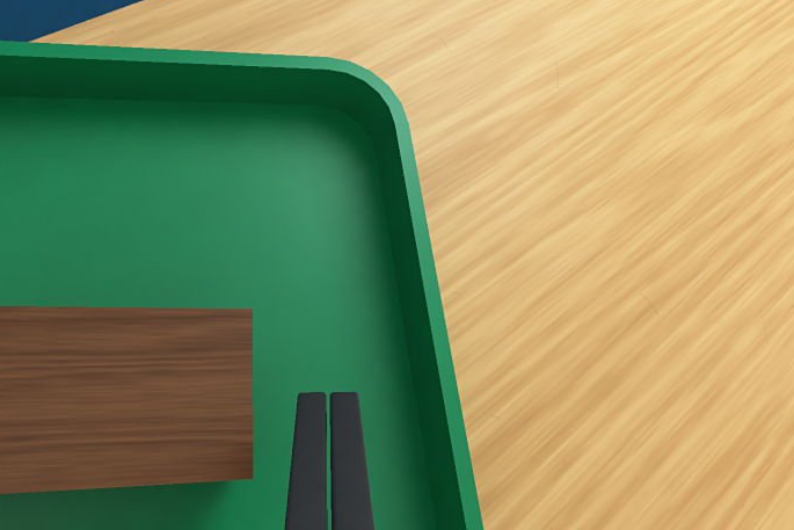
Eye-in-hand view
Operator: Checking: how far is the block from my camera right now?
Robot: 138 millimeters
Operator: How far left or right should I steer the arm to line up with the block?
Robot: 62 millimeters to the left
Operator: Check whether the tray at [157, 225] lies right of the TCP.
Robot: nope
Operator: Is the spot at [711, 169] at a distance of less than 480 millimeters from the tips of the gripper fingers?
Robot: yep
Operator: from the fingertips, is the spot at [748, 332] under 130 millimeters away
Robot: nope
Operator: Before grasping the spot at [210, 332], what lateral and vertical alignment move is needed?
Robot: 30 millimeters to the left; 14 millimeters up
